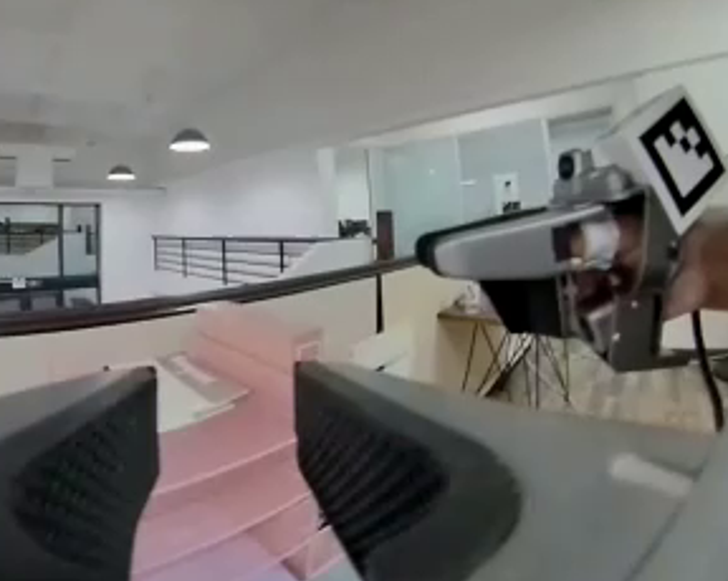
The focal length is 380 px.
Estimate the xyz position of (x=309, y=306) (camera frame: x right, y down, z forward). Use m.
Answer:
(-0.174, 0.057, 1.282)

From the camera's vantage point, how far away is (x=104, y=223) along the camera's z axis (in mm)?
5208

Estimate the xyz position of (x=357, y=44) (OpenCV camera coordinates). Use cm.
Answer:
(10.0, -269.7, 377.3)

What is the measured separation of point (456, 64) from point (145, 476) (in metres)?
4.120

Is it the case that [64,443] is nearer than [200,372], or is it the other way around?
[64,443]

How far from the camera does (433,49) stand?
11.385 feet

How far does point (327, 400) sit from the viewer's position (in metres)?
0.092

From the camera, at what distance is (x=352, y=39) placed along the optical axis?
12.365 feet

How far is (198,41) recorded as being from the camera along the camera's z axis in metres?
3.418

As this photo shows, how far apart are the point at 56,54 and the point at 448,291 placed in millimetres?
4608

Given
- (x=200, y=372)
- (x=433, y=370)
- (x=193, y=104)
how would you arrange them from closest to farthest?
(x=200, y=372) → (x=433, y=370) → (x=193, y=104)

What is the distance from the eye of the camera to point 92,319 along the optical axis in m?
0.719

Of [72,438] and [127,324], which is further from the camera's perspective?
[127,324]

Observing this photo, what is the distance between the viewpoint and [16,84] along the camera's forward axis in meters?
2.911

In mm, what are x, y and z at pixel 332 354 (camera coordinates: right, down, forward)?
(-104, 226, 1390)

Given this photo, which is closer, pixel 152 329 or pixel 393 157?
pixel 152 329

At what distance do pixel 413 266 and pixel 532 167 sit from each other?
4.129 m

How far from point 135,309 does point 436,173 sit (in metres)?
5.430

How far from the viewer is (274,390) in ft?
1.668

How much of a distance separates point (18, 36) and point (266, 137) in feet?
11.143

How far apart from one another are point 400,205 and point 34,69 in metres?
5.570

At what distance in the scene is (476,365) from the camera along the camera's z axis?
215.0 centimetres

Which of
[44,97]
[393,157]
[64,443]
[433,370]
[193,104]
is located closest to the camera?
[64,443]
